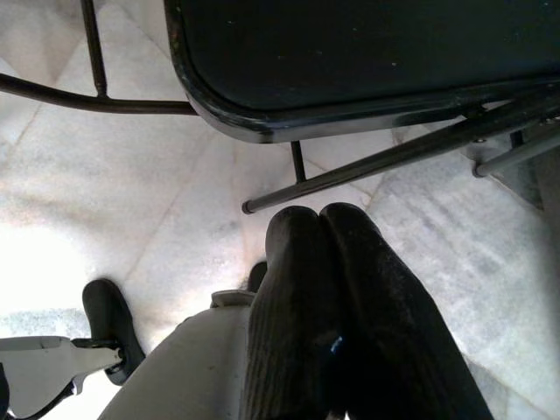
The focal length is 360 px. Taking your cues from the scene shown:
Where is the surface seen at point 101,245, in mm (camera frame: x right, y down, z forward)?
(-328, 73, 653)

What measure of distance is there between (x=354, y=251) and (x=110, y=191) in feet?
2.216

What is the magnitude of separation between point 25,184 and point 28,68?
20.9 centimetres

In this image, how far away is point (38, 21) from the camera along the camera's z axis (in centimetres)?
64.7

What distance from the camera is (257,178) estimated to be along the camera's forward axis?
656 mm

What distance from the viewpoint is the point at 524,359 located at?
64.2 centimetres

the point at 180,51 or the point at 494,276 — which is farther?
the point at 494,276

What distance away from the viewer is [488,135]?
0.859ft

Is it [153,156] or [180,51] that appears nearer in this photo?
[180,51]

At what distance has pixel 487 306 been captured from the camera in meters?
0.647

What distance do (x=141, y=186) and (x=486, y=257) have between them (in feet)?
2.142

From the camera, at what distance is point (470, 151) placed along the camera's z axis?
664 millimetres

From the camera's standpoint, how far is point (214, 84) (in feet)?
0.734

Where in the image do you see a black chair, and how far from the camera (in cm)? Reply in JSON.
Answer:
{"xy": [367, 61], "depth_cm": 22.4}

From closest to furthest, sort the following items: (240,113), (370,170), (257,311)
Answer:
1. (257,311)
2. (240,113)
3. (370,170)

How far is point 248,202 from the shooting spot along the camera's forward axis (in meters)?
0.633

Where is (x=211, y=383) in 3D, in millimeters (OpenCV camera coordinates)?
(-26, 68, 134)

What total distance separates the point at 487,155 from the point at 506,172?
4.7 centimetres
